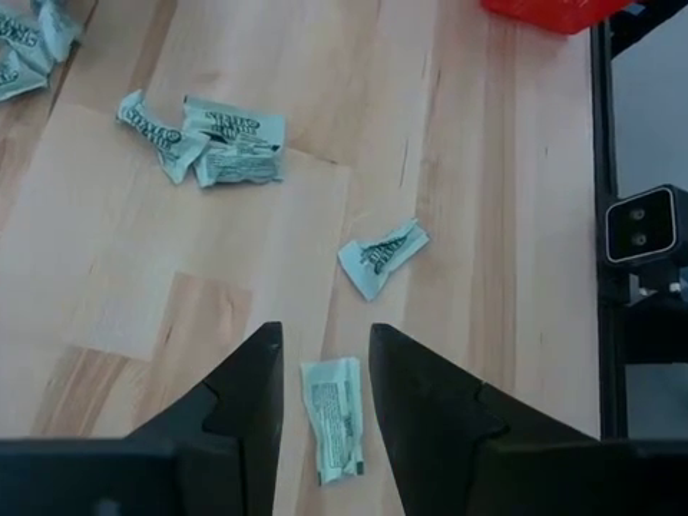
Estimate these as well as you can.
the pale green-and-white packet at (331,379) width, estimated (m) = 0.027
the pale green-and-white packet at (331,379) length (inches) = 2.3
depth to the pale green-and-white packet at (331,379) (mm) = 249
